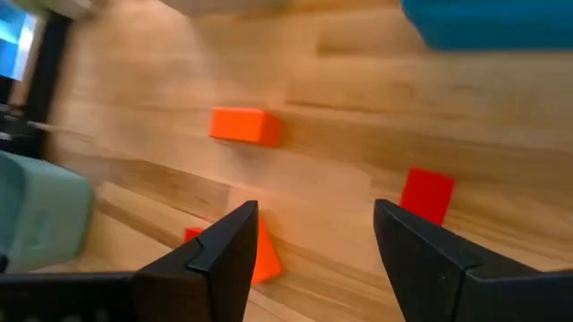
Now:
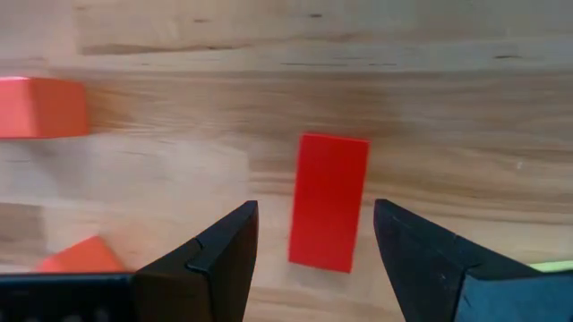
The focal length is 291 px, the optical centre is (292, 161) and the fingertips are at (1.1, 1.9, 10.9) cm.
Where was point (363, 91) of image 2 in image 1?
[457, 150]
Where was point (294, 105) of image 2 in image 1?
[408, 151]
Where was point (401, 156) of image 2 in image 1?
[477, 195]
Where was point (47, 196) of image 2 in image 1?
[238, 180]
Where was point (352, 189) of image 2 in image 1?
[438, 211]
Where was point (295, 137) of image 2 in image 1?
[406, 169]
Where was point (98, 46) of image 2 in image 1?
[296, 100]
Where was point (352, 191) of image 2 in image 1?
[438, 212]
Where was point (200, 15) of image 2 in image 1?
[362, 93]
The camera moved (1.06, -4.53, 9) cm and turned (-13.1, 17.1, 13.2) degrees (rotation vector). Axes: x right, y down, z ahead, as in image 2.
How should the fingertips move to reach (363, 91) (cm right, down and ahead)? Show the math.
In image 1: (457, 150)
Lens distortion: small
With the camera's turn undone = (457, 150) rotated by (13.1, -17.1, -13.2) degrees = (348, 61)
Shift in y = 61 - 91 = -30 px
Pixels from centre = 61 - 161 = -100 px
Depth = (focal length * move down - pixels from centre * move ahead) / shift = (291 * (-4.53) - (-100) * 9) / (-30) = (-1318.23 - (-900)) / (-30) = -418.23 / (-30) = 13.9 cm
Right of the camera = (x - centre x) * depth / focal length = (363 - 292) * 13.9 / 291 = 3.4 cm
Down from the camera = (y - centre y) * depth / focal length = (91 - 161) * 13.9 / 291 = -3.3 cm
Offset = (right, down, depth) - fingertips = (3.4, -3.3, 13.9) - (1.1, 1.9, 10.9) = (2.3, -5.2, 3.0) cm
Between the fingers? no
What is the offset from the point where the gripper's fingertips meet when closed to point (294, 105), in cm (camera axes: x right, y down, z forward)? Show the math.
In image 1: (408, 151)
Lens distortion: small
With the camera's turn undone = (408, 151) rotated by (13.1, -17.1, -13.2) degrees = (306, 70)
Shift in y = 70 - 105 = -35 px
Pixels from centre = 70 - 161 = -91 px
Depth = (focal length * move down - pixels from centre * move ahead) / shift = (291 * (-4.53) - (-91) * 9) / (-35) = (-1318.23 - (-819)) / (-35) = -499.23 / (-35) = 14.3 cm
Right of the camera = (x - centre x) * depth / focal length = (294 - 292) * 14.3 / 291 = 0.1 cm
Down from the camera = (y - centre y) * depth / focal length = (105 - 161) * 14.3 / 291 = -2.8 cm
Offset = (right, down, depth) - fingertips = (0.1, -2.8, 14.3) - (1.1, 1.9, 10.9) = (-1.0, -4.7, 3.4) cm
Between the fingers? no
